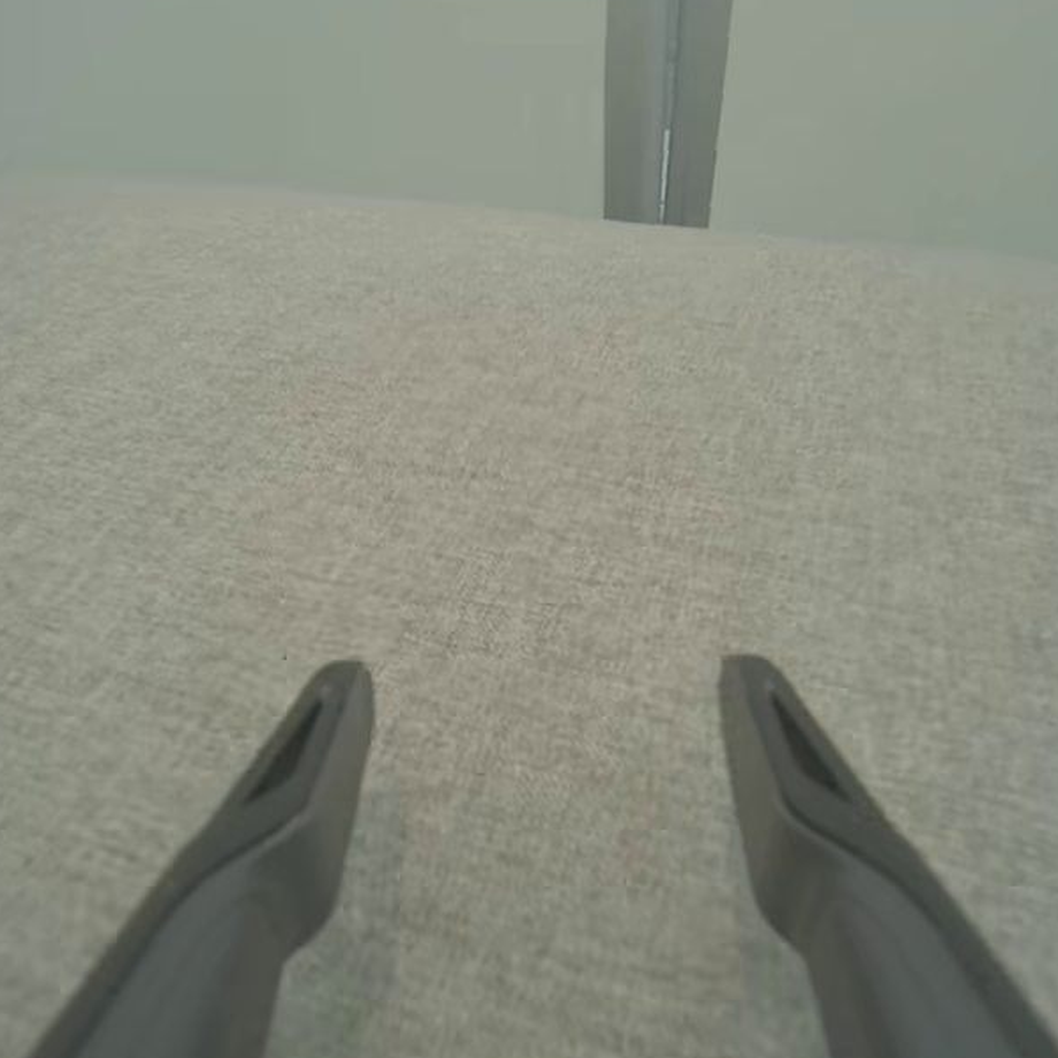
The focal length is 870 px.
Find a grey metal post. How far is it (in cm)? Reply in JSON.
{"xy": [666, 94], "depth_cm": 47.8}
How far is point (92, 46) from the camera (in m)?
0.547
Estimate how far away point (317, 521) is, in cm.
15.8
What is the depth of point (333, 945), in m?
0.101
